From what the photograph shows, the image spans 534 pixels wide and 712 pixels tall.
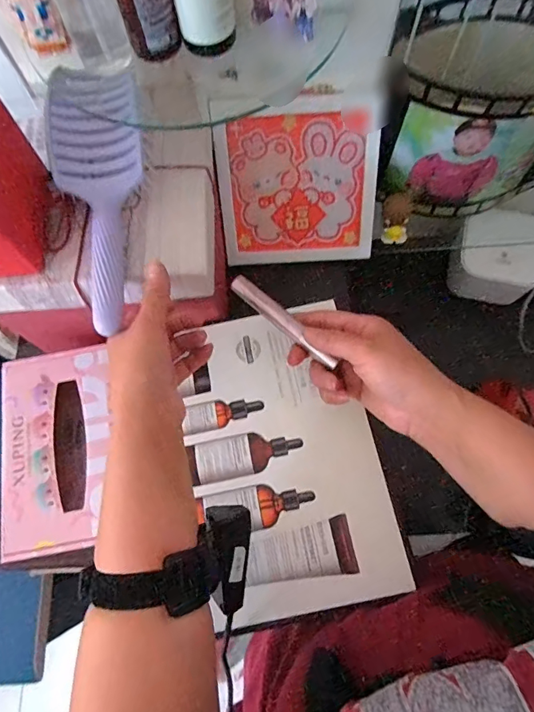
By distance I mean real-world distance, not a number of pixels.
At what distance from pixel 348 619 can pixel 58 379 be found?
331 mm

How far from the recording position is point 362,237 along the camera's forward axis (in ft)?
1.757

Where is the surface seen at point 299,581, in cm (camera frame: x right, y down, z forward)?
(2.7, 18.5, 36.2)

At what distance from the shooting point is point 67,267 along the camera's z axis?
36.6cm

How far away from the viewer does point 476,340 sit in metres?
0.698

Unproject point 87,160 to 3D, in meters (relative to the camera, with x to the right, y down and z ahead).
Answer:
(-0.145, -0.158, 0.356)

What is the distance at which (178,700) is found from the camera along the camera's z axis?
24.4cm

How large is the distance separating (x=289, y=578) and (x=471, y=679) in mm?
179

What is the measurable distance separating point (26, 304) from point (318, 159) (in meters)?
0.337

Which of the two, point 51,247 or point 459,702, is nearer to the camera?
point 459,702

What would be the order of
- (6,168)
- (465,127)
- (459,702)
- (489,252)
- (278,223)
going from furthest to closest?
(489,252) → (278,223) → (465,127) → (6,168) → (459,702)

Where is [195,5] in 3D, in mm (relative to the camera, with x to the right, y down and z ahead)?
(-52, -259, 325)

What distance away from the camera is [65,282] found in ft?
1.192

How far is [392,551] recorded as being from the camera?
0.363 metres

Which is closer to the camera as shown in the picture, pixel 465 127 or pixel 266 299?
pixel 266 299

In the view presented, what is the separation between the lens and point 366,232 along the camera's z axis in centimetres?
53.0

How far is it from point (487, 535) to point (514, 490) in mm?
78

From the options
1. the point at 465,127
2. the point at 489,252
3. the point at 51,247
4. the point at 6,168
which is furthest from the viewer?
the point at 489,252

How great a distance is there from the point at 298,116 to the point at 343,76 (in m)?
0.057

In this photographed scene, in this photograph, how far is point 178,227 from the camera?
37.4 centimetres

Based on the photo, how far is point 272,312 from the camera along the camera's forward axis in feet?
1.220

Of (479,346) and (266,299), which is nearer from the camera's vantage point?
(266,299)

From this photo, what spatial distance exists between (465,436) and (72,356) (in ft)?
1.158
